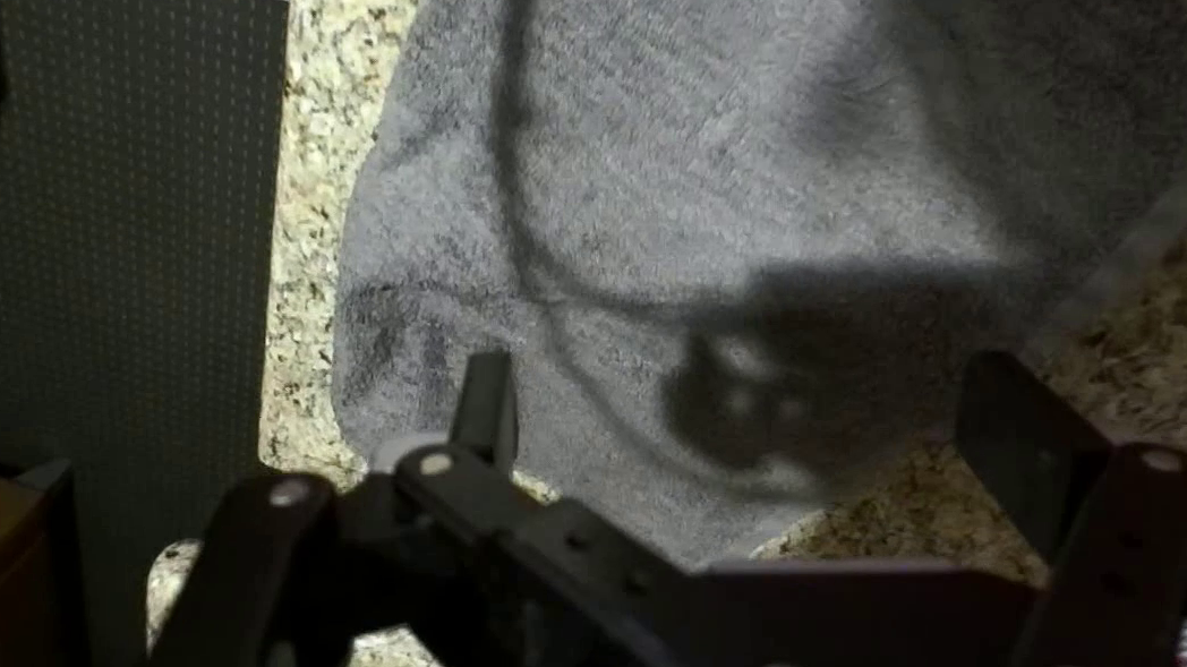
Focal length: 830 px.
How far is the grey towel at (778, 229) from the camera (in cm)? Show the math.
Actual size ≈ 38.1 cm
Endpoints: (346, 229), (1180, 229)
Size in the image = 1180 − 346 = 834 px
Depth = focal length × actual size ÷ size in the image = 830 × 38.1 ÷ 834 = 37.9 cm
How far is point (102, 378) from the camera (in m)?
1.67
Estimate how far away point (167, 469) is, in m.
1.78
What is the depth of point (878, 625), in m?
0.09
